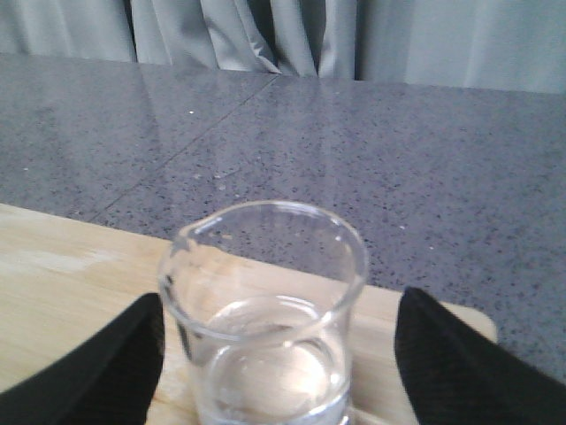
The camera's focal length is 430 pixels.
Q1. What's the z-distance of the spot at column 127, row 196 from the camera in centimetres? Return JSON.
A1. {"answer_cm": 28.0}

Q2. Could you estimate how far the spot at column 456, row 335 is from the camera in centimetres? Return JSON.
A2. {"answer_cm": 8.8}

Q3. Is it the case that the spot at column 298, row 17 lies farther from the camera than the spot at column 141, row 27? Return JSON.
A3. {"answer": false}

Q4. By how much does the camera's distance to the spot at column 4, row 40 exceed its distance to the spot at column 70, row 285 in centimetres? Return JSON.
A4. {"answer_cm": 44.8}

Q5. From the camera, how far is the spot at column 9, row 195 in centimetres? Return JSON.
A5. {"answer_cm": 28.6}

